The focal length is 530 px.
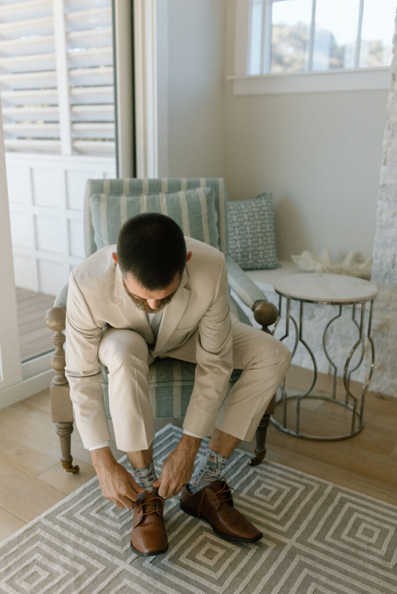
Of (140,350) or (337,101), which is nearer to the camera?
(140,350)

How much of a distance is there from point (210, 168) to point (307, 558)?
2067 millimetres

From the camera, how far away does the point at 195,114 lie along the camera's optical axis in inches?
107

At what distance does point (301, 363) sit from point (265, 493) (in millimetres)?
1019

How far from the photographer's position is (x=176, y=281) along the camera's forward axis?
1193 millimetres

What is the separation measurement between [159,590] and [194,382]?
55 cm

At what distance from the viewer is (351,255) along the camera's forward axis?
8.27 ft

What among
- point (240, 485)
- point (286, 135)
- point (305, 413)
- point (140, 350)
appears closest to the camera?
point (140, 350)

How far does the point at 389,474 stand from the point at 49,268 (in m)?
1.63

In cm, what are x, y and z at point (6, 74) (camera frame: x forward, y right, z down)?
(197, -72, -84)

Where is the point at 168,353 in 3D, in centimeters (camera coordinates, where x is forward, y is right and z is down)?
(161, -9, 17)

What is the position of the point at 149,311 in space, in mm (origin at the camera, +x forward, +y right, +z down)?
(1270, -118, 34)

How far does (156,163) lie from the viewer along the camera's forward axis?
2.50 meters

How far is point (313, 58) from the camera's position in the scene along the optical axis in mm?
2627

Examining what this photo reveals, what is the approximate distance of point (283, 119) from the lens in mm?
2709

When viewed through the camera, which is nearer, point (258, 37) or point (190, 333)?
point (190, 333)

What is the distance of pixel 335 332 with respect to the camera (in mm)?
2438

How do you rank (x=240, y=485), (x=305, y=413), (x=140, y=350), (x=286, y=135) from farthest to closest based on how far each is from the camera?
(x=286, y=135) > (x=305, y=413) > (x=240, y=485) > (x=140, y=350)

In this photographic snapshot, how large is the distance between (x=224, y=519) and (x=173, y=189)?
1.23 m

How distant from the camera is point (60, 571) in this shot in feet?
4.44

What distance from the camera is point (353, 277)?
206cm

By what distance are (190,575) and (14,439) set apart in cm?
91
